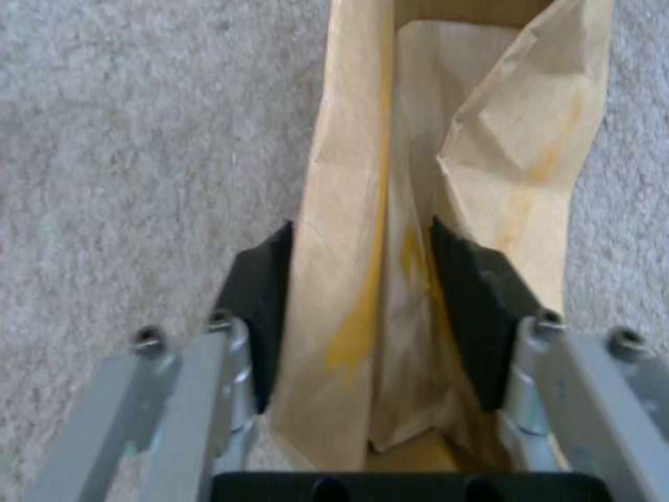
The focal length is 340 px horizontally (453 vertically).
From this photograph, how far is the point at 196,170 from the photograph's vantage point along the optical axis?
15.3cm

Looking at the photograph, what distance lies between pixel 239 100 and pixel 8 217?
10.8 centimetres

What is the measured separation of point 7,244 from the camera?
148 millimetres

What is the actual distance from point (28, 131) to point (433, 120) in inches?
6.98

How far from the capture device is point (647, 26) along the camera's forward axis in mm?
159

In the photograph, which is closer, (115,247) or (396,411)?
(396,411)

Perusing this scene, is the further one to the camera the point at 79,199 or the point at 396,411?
the point at 79,199

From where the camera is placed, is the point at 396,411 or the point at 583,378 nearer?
the point at 583,378

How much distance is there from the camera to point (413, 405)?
123 millimetres

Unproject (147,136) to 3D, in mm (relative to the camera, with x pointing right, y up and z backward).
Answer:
(-85, 39, -154)

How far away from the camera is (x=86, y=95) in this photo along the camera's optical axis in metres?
0.154

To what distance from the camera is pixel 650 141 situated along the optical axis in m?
0.157

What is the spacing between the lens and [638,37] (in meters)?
0.159

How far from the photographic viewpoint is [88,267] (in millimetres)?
150

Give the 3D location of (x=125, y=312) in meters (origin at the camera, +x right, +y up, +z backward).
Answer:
(-0.092, -0.020, -0.148)

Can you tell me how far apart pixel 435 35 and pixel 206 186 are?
0.108 metres

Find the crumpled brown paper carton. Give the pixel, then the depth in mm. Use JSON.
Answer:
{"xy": [426, 167], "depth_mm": 130}

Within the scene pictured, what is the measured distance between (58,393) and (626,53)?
28.2cm
